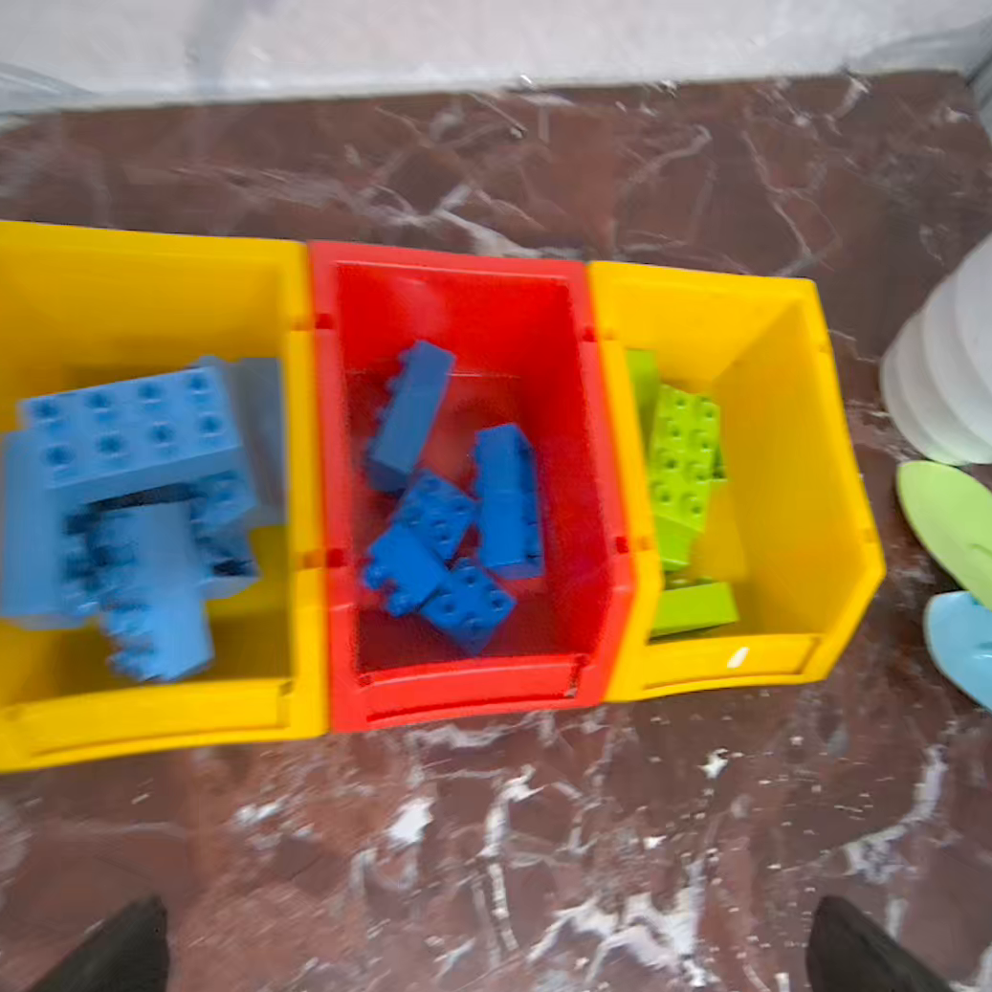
axial distance tip to the containers near (457, 687) - 15.9 cm
fingertip-to-containers near (457, 687) lateral offset - 1.0 cm to the left
